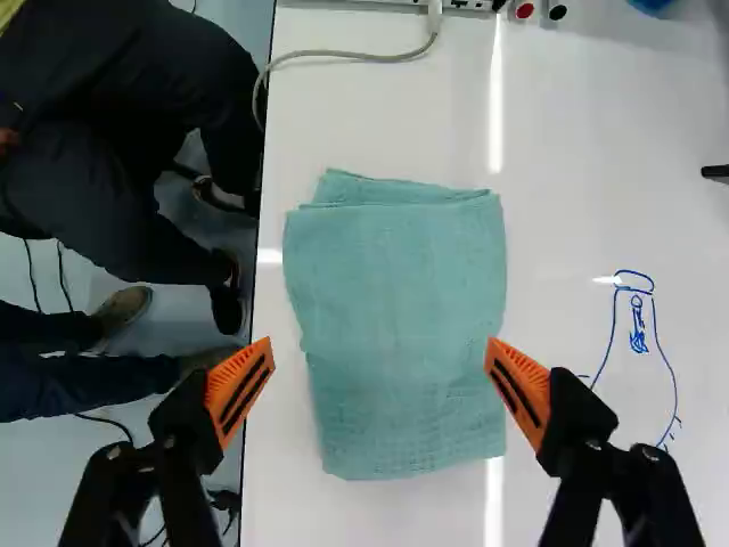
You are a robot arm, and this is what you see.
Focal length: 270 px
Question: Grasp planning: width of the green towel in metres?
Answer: It's about 0.169 meters across.

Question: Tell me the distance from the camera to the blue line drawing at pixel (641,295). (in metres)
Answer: That's 0.256 meters.

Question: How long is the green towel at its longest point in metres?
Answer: About 0.246 meters, I think.

